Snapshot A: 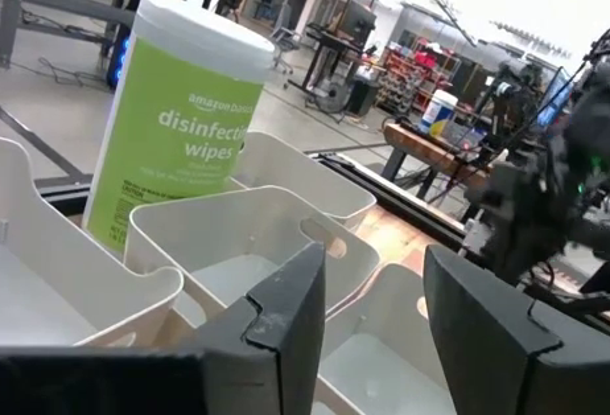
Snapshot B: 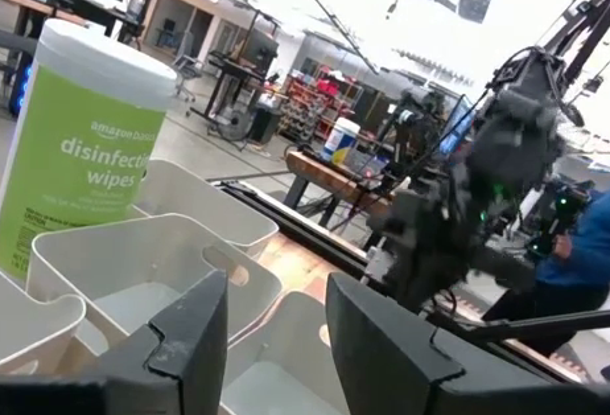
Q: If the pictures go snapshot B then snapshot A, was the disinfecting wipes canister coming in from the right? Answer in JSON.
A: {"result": "no"}
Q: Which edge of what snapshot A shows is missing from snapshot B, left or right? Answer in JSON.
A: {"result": "left"}
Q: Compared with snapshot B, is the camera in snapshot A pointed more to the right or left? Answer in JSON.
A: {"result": "left"}
